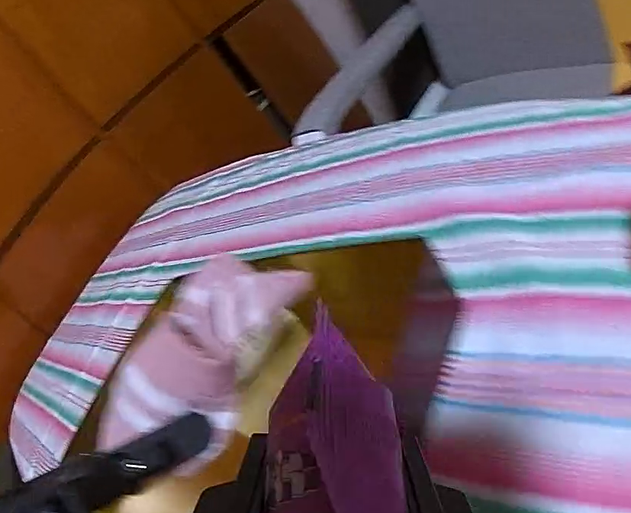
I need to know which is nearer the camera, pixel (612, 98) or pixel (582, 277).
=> Pixel (582, 277)
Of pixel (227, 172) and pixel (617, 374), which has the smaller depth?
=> Pixel (617, 374)
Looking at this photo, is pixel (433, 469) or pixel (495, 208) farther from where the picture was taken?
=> Pixel (495, 208)
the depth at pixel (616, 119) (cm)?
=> ~29.7 centimeters
